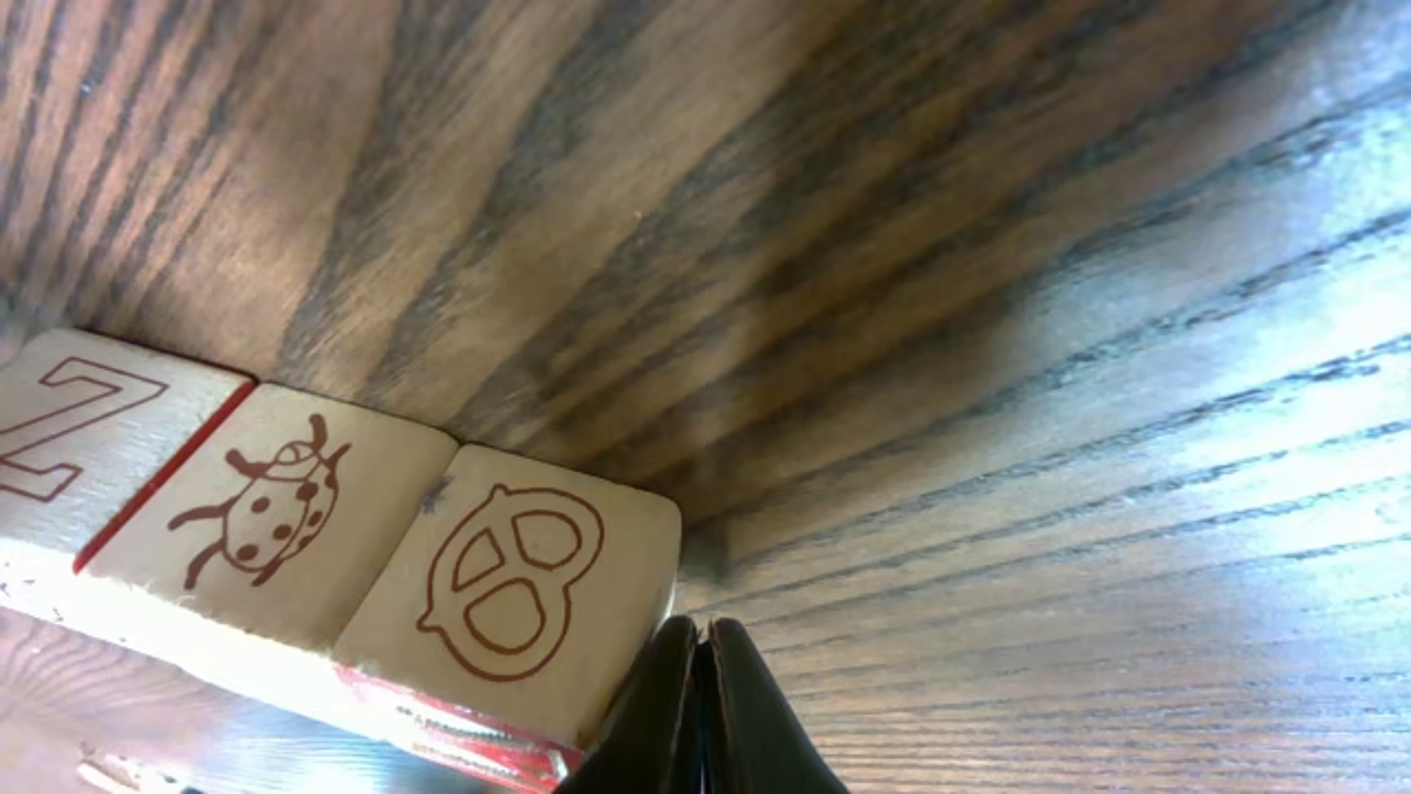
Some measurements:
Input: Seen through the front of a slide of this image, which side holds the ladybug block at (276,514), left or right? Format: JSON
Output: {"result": "left"}
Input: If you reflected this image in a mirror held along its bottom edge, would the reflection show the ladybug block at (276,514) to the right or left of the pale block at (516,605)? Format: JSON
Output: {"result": "left"}
